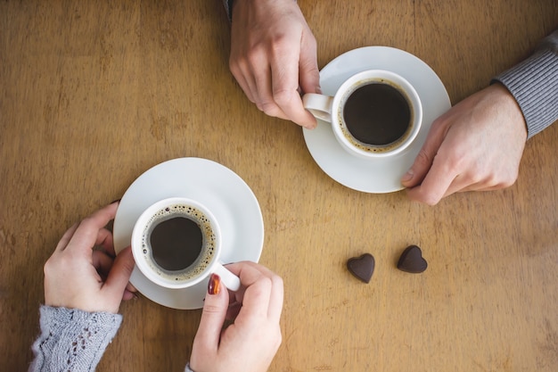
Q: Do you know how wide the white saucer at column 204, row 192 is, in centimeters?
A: About 14cm.
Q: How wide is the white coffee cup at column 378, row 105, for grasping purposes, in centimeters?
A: About 8cm across.
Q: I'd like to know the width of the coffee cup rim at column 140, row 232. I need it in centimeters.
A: Close to 8cm.
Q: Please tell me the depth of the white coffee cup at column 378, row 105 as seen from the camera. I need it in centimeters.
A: The white coffee cup at column 378, row 105 sits about 73cm away.
